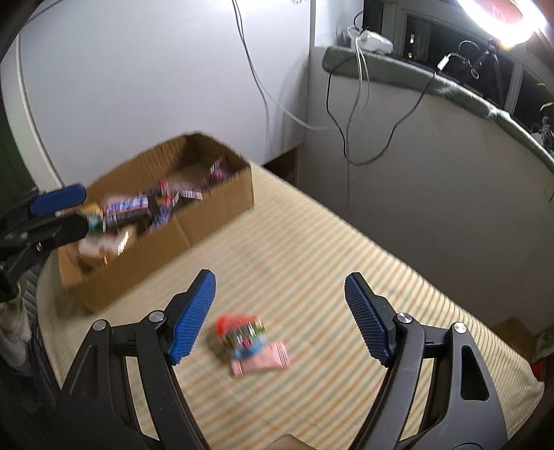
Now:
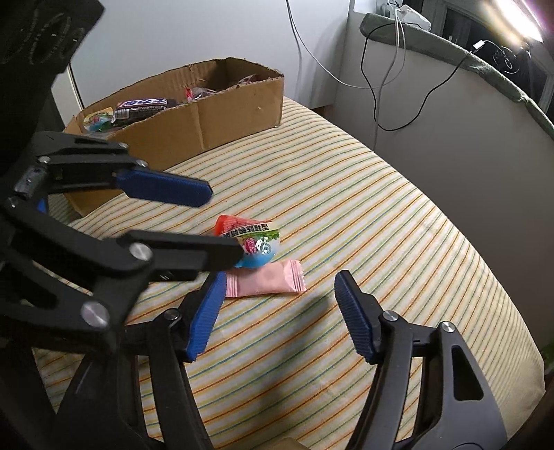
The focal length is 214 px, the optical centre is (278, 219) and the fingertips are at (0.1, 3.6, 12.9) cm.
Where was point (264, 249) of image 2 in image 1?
[256, 342]
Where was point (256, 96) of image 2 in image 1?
[228, 194]
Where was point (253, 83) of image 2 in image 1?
[223, 183]
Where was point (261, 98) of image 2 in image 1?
[232, 194]
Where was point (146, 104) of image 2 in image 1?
[130, 210]
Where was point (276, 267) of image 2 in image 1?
[266, 351]
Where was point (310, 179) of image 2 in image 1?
[285, 268]
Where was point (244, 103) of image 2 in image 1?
[218, 204]
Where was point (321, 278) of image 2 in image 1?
[301, 353]
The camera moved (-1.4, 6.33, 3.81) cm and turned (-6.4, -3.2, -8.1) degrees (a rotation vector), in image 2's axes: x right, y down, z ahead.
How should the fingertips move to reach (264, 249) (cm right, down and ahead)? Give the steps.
In image 1: (256, 342)
Lens distortion: too large to triangulate
Depth by eye ≈ 12.8 cm
Right of the camera = (x - centre x) * depth / focal length = (264 - 278) * 12.8 / 214 = -0.8 cm
Down from the camera = (y - centre y) * depth / focal length = (249 - 219) * 12.8 / 214 = 1.8 cm
From the fingertips = (right, down, depth) - fingertips = (-0.8, 1.8, 12.8) - (0.1, 3.6, 12.9) = (-0.9, -1.8, -0.1) cm
Between the fingers? maybe
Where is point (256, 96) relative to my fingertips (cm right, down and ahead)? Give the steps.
In image 1: (228, 194)
Lens distortion: too large to triangulate
Depth by eye ≈ 18.5 cm
Right of the camera ≈ -2.1 cm
Down from the camera ≈ -12.1 cm
From the fingertips = (right, down, depth) - fingertips = (-2.1, -12.1, 18.5) - (0.1, 3.6, 12.9) = (-2.2, -15.7, 5.6) cm
Between the fingers? no
